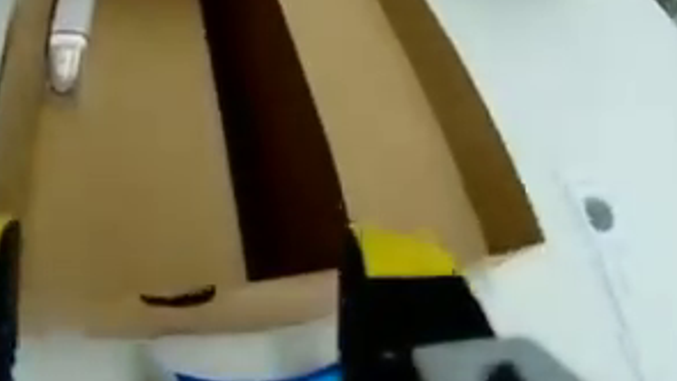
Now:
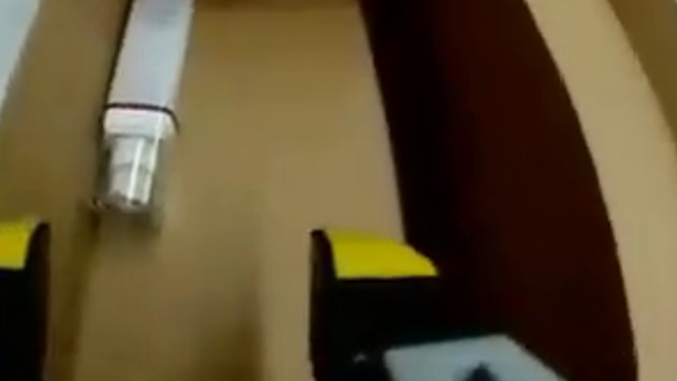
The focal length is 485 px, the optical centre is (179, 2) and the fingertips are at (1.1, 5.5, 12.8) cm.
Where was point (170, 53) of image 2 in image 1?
[85, 7]
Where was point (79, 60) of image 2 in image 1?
[39, 12]
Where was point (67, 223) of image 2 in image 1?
[30, 96]
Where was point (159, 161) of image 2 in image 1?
[79, 62]
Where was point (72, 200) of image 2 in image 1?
[34, 85]
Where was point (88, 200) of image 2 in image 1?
[41, 84]
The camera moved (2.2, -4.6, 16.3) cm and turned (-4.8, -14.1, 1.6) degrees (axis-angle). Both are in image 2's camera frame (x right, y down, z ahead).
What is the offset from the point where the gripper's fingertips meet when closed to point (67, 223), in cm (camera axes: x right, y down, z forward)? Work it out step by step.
Same point in image 1: (30, 96)
Lens distortion: too large to triangulate
Depth ≈ 15.2 cm
Right of the camera ≈ -3.8 cm
Down from the camera ≈ 7.6 cm
Offset = (right, down, depth) - fingertips = (-3.8, 7.6, 15.2) - (1.1, 5.5, 12.8) = (-4.9, 2.1, 2.4) cm
Between the fingers? no
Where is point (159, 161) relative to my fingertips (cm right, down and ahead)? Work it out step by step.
Same point in image 1: (79, 62)
Lens distortion: small
Corrected for the turn = (79, 62) rotated by (4.8, 14.1, -1.6) degrees = (201, 21)
Shift in y = 21 - 161 = -140 px
Pixels from centre = 21 - 2 = 19 px
Depth = (focal length × move down - pixels from centre × move ahead) / shift = (485 × (-4.6) - 19 × 16.3) / (-140) = (-2231 - 309.7) / (-140) = -2540.7 / (-140) = 18.1 cm
Right of the camera ≈ -0.8 cm
Down from the camera ≈ 6.2 cm
Offset = (right, down, depth) - fingertips = (-0.8, 6.2, 18.1) - (1.1, 5.5, 12.8) = (-1.9, 0.7, 5.3) cm
Between the fingers? no
